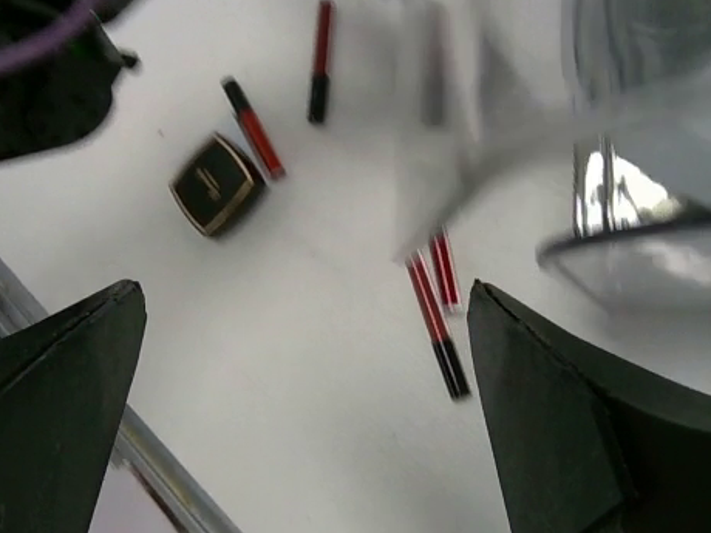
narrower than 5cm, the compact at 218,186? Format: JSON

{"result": false}

